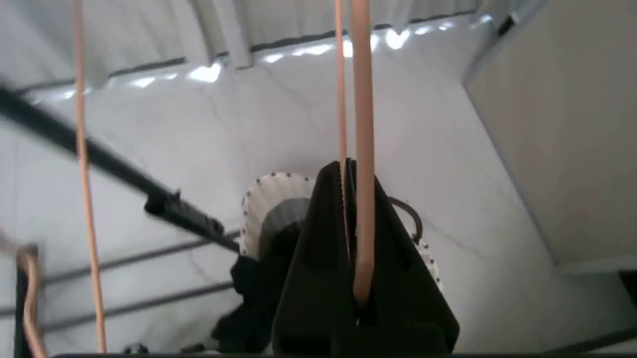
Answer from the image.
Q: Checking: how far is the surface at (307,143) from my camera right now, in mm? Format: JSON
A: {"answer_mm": 1204}
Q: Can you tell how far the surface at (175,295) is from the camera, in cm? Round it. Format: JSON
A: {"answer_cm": 103}
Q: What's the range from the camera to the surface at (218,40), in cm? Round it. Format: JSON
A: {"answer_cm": 117}
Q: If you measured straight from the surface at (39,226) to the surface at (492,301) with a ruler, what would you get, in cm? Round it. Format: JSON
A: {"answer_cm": 155}
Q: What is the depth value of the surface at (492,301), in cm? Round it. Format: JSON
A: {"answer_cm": 106}
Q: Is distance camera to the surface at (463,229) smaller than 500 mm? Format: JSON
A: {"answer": false}
